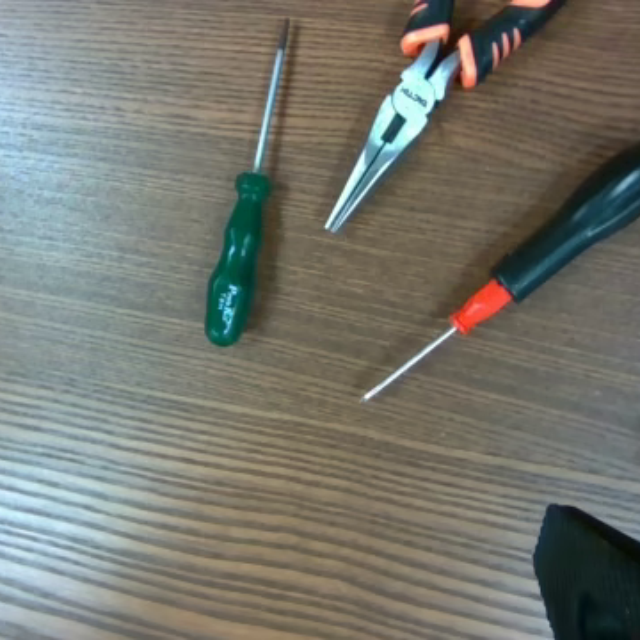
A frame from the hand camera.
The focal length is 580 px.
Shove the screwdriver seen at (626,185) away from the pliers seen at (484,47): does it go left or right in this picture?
right

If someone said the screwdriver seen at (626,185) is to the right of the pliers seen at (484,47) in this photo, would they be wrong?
no

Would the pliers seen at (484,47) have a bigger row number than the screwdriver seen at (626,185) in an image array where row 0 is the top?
no

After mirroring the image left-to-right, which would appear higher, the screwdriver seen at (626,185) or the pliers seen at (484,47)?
the pliers

